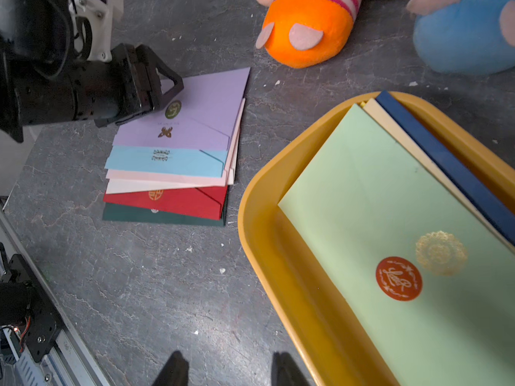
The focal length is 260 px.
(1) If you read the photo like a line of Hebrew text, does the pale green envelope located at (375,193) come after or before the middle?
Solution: before
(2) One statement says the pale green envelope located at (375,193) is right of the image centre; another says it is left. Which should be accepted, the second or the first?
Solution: the first
